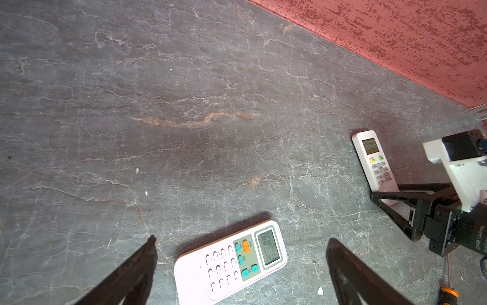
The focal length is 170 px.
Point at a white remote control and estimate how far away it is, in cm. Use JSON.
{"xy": [213, 271], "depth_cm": 19.5}
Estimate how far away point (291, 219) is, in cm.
25.8
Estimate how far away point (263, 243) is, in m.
0.22
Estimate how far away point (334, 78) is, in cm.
37.9
